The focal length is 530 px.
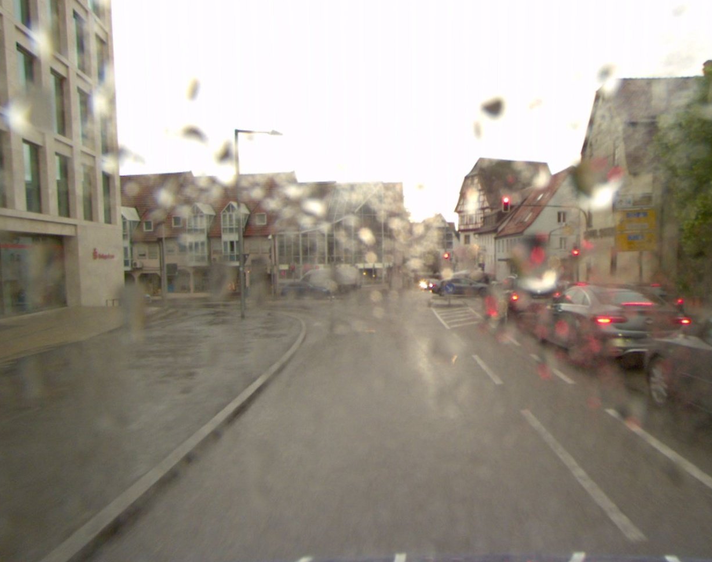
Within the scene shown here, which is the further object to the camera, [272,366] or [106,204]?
[106,204]

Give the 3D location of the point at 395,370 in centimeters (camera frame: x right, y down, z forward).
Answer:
(78, 165, 961)

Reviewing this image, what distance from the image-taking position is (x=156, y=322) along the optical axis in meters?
22.4

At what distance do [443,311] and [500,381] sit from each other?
16011 mm

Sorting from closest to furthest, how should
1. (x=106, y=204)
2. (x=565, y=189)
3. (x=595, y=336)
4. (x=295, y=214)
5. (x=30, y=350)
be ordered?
(x=595, y=336) → (x=30, y=350) → (x=106, y=204) → (x=565, y=189) → (x=295, y=214)

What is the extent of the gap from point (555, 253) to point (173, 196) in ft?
139

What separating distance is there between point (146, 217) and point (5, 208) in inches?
1576

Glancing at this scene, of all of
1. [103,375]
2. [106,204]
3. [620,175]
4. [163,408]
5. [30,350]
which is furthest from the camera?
[106,204]

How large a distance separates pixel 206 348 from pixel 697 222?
621 inches

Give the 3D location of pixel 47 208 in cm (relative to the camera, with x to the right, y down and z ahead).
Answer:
(-1318, -309, 2424)

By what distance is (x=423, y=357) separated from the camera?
1085 centimetres

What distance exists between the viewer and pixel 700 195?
1792 centimetres

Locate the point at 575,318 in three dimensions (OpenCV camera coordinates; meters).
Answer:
(3.93, 0.67, 9.03)

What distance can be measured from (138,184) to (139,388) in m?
62.0

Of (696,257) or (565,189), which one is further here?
(565,189)

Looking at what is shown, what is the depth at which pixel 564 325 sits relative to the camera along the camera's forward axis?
9742 mm

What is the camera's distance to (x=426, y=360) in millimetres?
10506

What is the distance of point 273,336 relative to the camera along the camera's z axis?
15.6 m

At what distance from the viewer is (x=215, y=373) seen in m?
9.44

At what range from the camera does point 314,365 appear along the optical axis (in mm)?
10639

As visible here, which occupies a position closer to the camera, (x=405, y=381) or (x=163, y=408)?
(x=163, y=408)

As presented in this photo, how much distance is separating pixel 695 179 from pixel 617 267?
35.4 ft

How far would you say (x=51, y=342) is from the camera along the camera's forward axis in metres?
16.5
